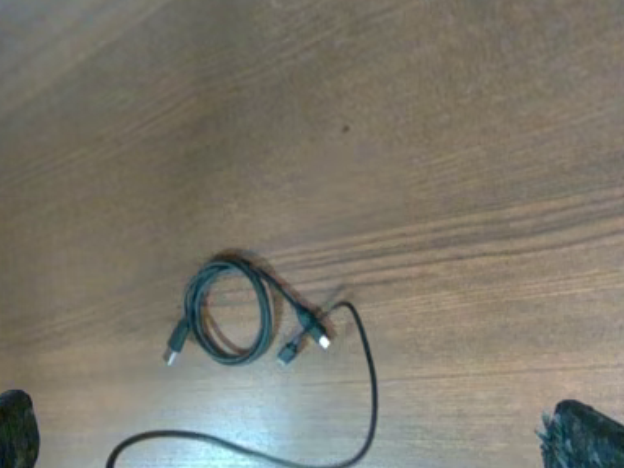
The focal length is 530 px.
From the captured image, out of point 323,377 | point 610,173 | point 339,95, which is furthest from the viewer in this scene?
point 323,377

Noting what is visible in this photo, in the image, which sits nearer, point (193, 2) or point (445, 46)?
point (445, 46)

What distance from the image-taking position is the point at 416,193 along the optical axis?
352mm

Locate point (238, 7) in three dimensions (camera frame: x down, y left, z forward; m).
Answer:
(-0.180, 0.058, 0.415)

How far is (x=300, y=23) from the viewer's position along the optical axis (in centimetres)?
38.8

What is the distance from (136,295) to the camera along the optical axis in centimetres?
50.4

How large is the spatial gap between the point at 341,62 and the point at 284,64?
0.160 feet

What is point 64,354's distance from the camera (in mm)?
573

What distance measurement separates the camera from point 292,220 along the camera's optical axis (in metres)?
0.405

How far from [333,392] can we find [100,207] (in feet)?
0.971

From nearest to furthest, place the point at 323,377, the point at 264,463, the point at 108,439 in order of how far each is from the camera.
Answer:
1. the point at 323,377
2. the point at 264,463
3. the point at 108,439

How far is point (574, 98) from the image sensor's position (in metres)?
0.300

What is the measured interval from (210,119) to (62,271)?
10.29 inches

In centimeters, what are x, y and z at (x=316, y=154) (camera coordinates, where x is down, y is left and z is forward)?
(-5.9, -0.3, 38.9)

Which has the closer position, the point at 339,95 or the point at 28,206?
the point at 339,95

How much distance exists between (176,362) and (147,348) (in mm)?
39

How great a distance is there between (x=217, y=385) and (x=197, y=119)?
22.9 cm

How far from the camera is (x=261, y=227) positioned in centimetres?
42.0

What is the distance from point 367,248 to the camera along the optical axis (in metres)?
0.374

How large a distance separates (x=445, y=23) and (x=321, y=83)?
94mm

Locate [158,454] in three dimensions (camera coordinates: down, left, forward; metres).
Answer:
(0.212, 0.148, 0.505)

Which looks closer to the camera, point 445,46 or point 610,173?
point 610,173

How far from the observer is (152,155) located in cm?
47.8
